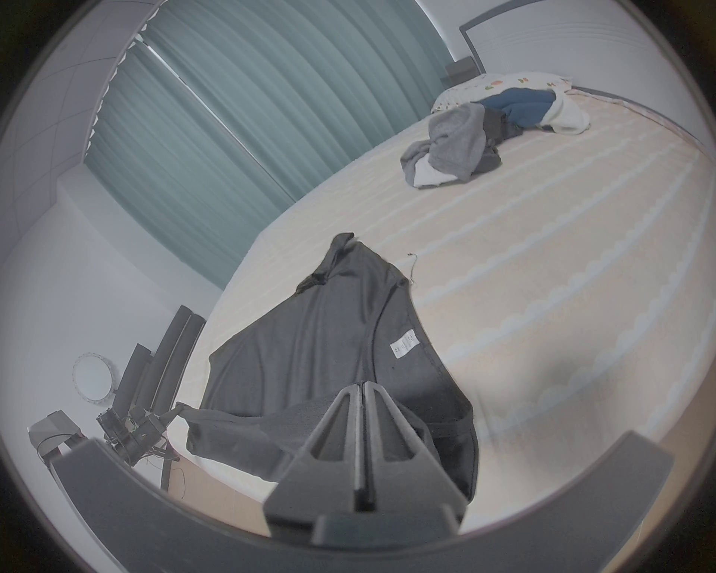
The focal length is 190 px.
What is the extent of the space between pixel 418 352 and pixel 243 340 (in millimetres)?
431

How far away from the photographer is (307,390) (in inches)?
9.49

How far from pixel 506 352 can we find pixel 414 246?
0.653 feet

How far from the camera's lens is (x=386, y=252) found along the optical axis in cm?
32.3

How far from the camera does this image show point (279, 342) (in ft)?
1.126

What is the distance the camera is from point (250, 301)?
22.92 inches

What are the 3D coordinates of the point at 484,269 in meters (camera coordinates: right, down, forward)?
(0.148, -0.020, 0.201)

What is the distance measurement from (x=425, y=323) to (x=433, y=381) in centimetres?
6.5

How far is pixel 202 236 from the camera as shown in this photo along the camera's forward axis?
171.6cm

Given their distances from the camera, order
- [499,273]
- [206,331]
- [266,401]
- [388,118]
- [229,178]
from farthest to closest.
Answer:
[229,178] > [388,118] > [206,331] > [266,401] > [499,273]

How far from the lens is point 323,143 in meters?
1.226

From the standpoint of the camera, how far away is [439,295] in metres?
0.219

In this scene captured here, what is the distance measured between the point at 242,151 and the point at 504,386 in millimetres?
1883

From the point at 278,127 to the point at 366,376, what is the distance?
5.464 feet

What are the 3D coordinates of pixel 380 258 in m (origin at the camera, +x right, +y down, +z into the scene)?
(0.037, -0.044, 0.305)

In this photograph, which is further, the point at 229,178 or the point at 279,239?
the point at 229,178

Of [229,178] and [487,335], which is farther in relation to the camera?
[229,178]

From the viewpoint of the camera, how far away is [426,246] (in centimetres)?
27.8

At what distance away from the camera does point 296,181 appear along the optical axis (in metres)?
1.424

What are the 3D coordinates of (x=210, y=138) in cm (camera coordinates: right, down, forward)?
(-118.0, -118.7, 106.3)

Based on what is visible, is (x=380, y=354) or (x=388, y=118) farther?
(x=388, y=118)

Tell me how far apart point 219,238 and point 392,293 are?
2.208 metres

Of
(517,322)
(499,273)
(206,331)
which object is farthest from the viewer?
(206,331)
